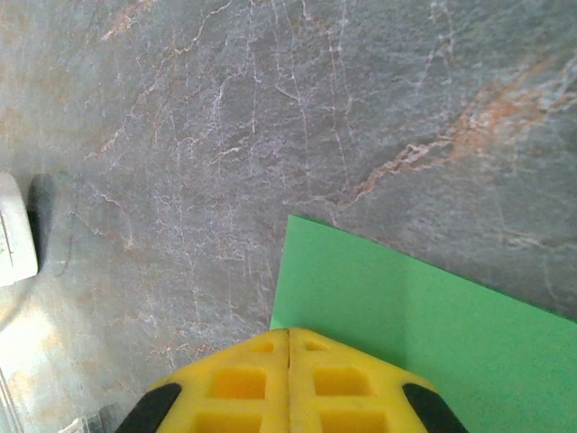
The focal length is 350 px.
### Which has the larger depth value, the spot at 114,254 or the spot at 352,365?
The spot at 114,254 is the more distant one.

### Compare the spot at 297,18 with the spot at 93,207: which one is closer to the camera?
That would be the spot at 297,18.

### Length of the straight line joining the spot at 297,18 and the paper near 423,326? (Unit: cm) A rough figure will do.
About 8 cm.

